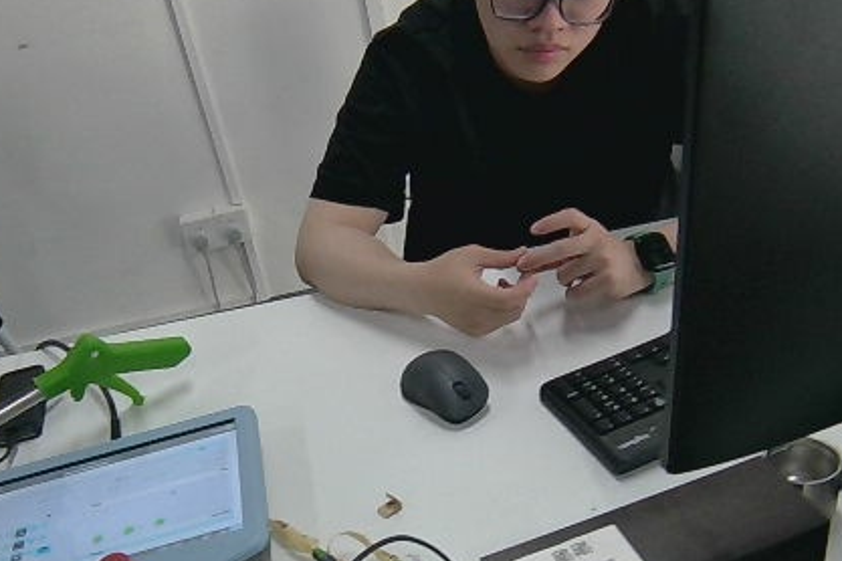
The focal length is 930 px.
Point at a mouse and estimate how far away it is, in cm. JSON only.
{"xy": [441, 382], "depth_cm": 90.7}
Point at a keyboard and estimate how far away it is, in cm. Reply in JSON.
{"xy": [612, 402], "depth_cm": 85.3}
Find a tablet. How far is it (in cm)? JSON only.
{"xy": [91, 533], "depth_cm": 82.6}
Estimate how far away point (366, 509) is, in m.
0.82
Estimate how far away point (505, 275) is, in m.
1.07
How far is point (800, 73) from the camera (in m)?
0.44
